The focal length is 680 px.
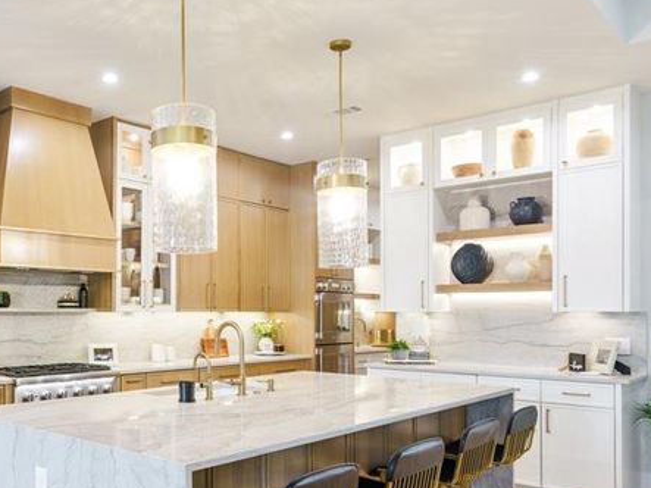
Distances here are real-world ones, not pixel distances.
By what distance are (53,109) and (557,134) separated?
3.66 m

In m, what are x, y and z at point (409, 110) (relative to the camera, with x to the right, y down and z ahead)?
(0.60, -0.99, 5.56)

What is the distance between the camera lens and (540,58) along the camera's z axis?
4.63 m

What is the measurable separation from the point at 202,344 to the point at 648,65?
13.0 ft

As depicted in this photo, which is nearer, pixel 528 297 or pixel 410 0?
pixel 410 0

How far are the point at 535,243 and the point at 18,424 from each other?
4434 mm

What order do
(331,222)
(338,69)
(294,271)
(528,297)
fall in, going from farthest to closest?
1. (294,271)
2. (528,297)
3. (338,69)
4. (331,222)

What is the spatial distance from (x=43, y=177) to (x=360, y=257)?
250 centimetres

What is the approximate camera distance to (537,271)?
5675mm

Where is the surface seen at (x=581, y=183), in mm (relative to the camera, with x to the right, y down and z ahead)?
(1757, -403, 5346)

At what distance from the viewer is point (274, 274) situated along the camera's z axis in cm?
703

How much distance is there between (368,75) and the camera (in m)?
4.71

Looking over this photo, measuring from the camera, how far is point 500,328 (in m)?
5.94

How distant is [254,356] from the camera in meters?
6.32

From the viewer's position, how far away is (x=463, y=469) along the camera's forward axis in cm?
319

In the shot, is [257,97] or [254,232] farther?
[254,232]

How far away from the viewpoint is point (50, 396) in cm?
423

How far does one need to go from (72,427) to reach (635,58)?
4.05 meters

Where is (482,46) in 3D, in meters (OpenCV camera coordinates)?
(0.87, -1.13, 4.36)

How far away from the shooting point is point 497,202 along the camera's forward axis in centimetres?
602

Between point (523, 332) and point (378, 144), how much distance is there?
2.13 m

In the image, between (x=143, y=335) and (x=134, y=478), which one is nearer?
(x=134, y=478)

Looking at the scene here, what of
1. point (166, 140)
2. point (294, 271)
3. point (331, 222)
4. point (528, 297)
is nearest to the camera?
point (166, 140)
